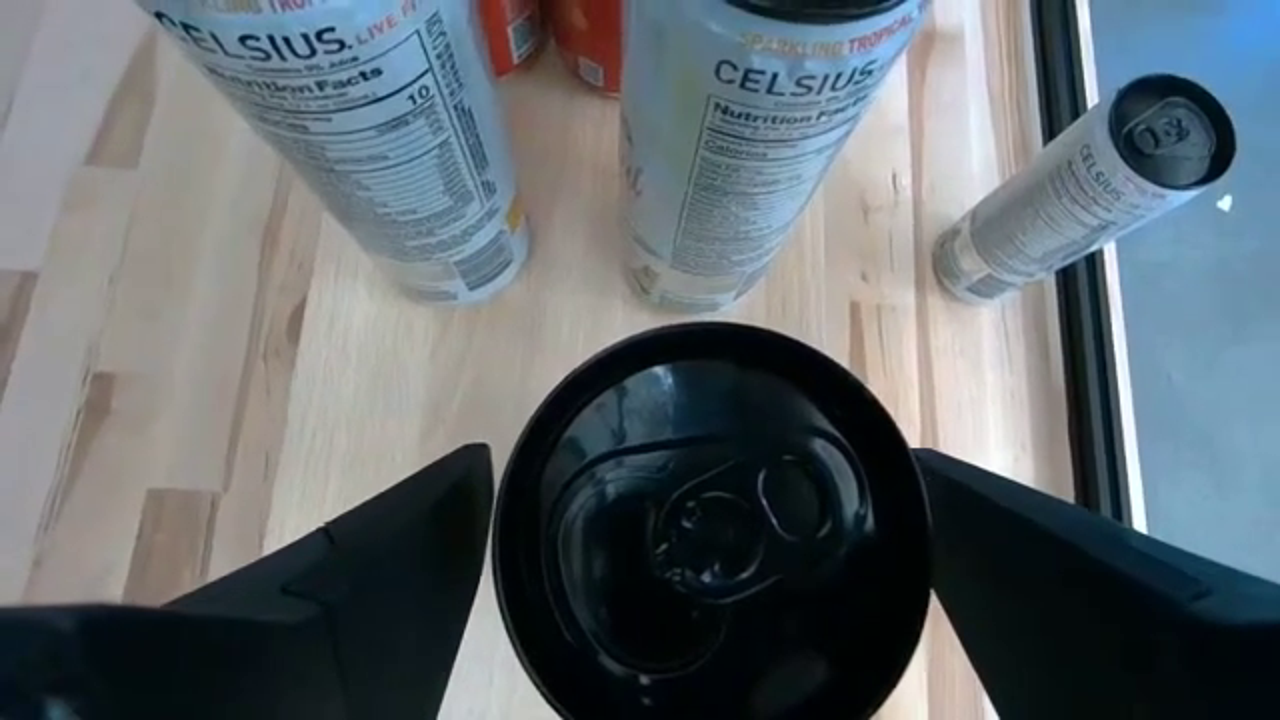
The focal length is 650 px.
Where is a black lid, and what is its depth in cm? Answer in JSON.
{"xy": [1171, 121], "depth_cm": 27.3}
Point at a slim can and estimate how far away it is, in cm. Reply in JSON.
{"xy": [757, 73], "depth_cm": 10.8}
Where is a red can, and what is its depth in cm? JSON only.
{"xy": [603, 63], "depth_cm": 24.3}
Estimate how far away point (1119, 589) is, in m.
0.064
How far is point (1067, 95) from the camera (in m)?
0.444
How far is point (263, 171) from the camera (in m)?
0.401
